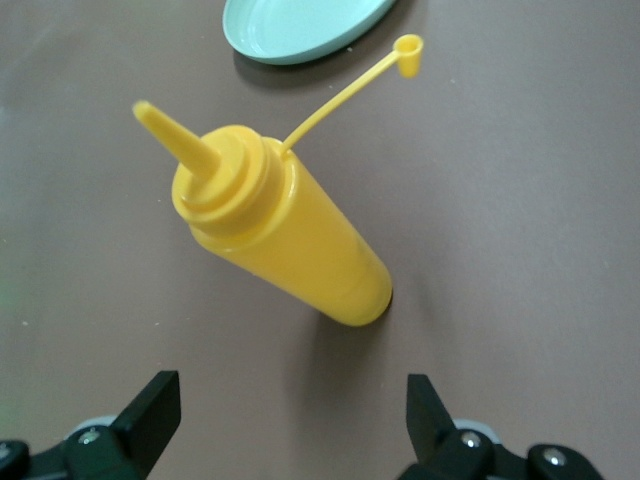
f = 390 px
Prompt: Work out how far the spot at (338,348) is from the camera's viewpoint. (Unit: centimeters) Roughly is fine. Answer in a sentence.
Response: I'd estimate 24cm.

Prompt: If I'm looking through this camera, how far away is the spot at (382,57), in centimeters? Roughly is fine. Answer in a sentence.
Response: The depth is 32cm.

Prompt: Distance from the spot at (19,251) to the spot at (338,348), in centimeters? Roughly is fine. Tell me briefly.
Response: Just about 40cm.

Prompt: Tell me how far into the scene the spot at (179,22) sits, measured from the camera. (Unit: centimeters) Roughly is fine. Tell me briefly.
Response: Estimated at 48cm.

